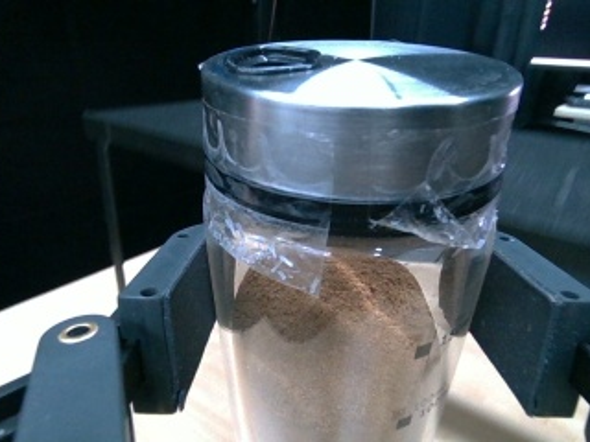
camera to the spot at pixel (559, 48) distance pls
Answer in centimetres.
148.5 cm.
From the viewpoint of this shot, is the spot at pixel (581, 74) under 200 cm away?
Yes.
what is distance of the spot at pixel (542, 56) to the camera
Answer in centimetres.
152.5 cm.
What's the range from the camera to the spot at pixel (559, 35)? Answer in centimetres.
147.3 cm.
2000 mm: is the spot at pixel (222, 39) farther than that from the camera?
No.
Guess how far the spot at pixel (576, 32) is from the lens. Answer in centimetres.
144.1 cm.
